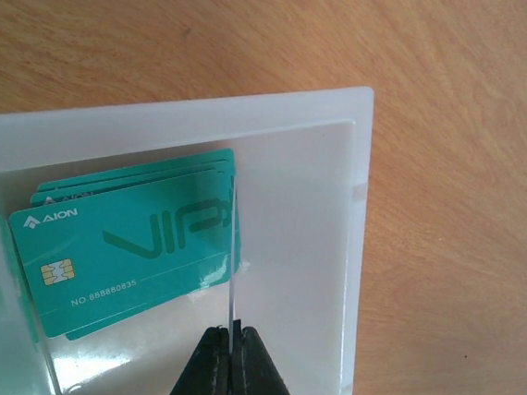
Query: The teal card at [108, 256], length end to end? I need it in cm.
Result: Estimated 9.0cm.
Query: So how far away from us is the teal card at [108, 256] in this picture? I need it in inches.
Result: It's about 5.9in away.
